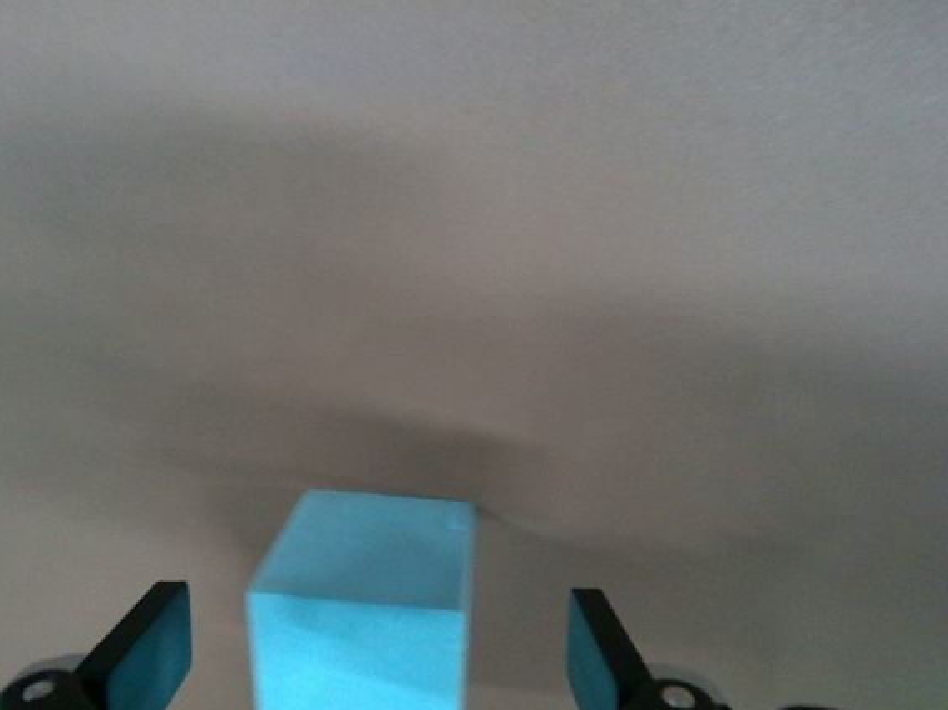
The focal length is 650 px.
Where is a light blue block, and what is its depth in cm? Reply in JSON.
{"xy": [358, 601], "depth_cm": 16.9}
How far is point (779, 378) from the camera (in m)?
0.19
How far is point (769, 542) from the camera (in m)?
0.21
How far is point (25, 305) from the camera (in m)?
0.21
